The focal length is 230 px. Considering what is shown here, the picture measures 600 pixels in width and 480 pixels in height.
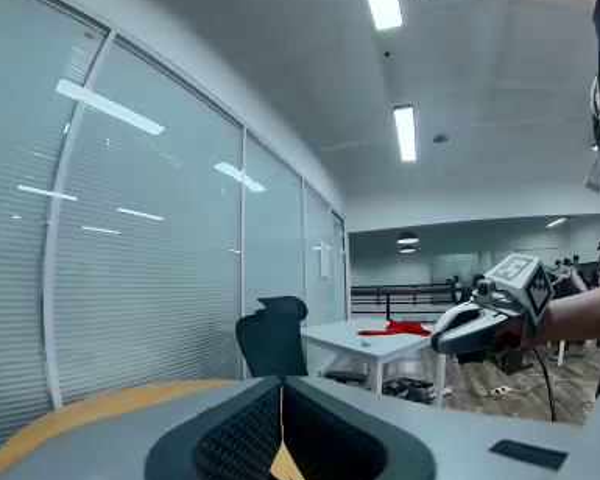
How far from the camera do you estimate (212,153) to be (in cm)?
138.2

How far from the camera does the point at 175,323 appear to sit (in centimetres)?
100.9

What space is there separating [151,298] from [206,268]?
1.229ft

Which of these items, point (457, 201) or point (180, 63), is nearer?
point (180, 63)

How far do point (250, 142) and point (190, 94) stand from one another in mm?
628

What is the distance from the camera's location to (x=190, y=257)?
1156mm

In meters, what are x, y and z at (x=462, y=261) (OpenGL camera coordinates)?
(3.529, -0.397, -4.658)

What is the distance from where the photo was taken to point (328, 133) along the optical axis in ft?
11.552

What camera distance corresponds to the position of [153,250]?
95.3cm

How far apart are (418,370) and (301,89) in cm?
392.4

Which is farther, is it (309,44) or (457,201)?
(457,201)

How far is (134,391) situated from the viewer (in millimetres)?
670

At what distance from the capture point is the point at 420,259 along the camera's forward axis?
16.550 feet

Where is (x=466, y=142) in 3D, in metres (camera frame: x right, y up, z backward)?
(2.747, 1.628, -3.406)

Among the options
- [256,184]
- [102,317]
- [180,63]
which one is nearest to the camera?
[102,317]

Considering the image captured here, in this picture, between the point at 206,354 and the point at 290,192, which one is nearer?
the point at 206,354

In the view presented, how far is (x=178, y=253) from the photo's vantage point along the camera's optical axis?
42.65 inches

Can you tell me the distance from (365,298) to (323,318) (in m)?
2.359

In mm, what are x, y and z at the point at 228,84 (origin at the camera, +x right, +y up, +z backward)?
(-513, 1188, -1581)

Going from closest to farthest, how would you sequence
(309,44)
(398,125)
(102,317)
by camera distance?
(102,317) < (309,44) < (398,125)

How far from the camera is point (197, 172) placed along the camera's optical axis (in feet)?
4.084

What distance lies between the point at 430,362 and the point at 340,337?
2307mm

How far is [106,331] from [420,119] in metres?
4.088
